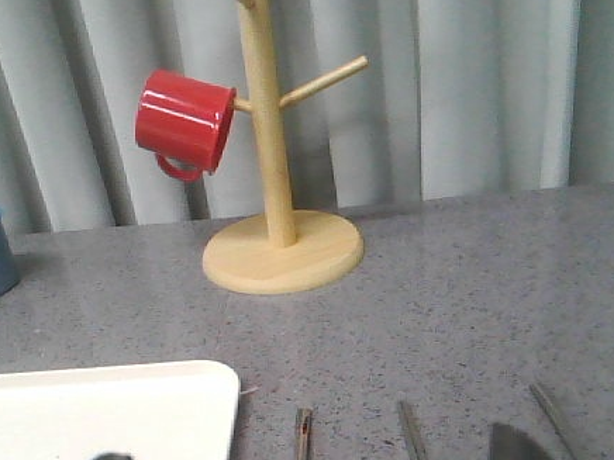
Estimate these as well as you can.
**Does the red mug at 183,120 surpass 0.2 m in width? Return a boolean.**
False

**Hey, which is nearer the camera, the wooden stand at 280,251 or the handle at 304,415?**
The handle, by the look of it.

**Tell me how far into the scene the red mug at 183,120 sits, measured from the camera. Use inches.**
It's about 21.5 in away.

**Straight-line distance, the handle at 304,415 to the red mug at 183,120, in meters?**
Looks like 0.258 m.

